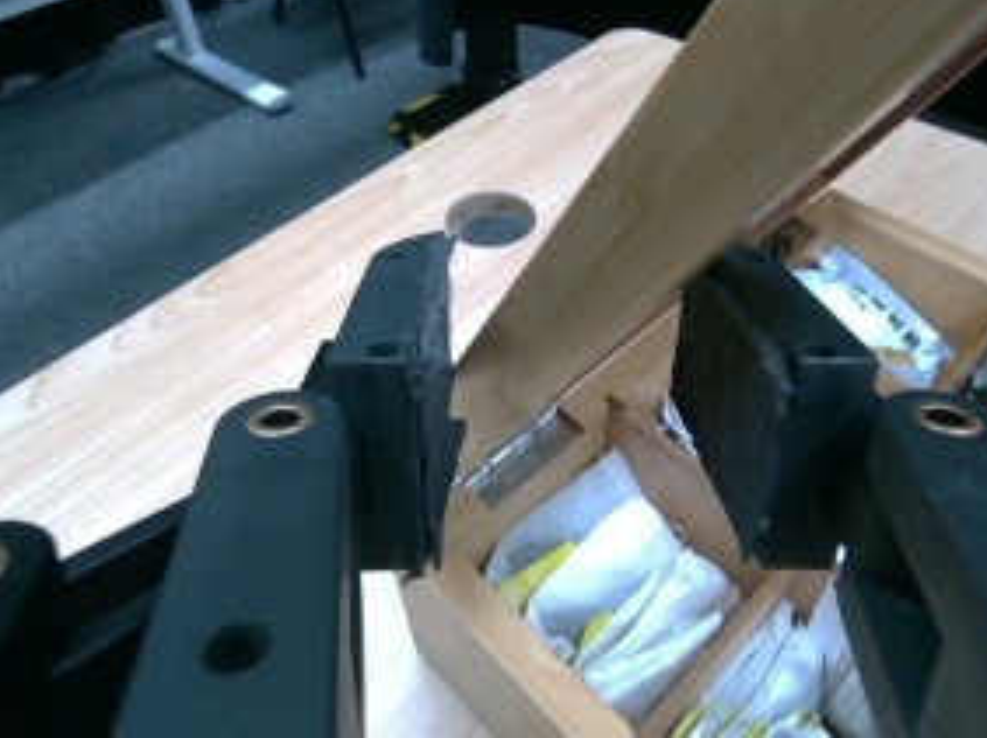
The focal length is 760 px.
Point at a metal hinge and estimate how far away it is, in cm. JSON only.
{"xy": [554, 431], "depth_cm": 23.2}
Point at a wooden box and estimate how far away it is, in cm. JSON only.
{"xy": [526, 694], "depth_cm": 17.8}
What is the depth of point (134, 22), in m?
2.059
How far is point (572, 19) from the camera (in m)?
1.471
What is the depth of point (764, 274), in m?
0.098
